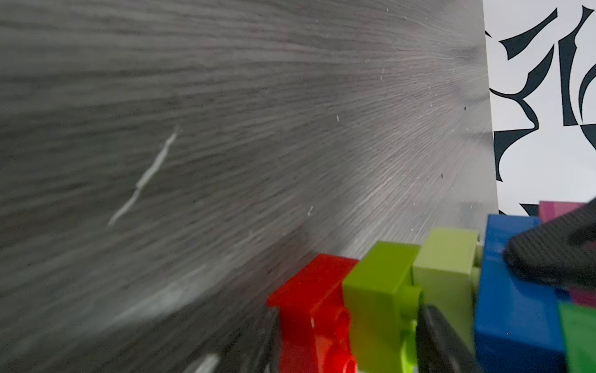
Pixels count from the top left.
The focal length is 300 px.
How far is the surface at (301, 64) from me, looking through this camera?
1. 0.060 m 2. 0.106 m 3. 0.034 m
2.

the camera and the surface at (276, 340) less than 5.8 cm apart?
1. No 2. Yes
1.

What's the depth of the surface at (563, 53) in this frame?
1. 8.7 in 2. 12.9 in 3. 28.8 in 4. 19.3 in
4.

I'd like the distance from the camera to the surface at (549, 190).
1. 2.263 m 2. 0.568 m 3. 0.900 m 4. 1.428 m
2.

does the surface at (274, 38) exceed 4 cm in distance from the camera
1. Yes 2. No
1.

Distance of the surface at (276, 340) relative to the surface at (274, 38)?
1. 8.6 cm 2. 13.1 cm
1.

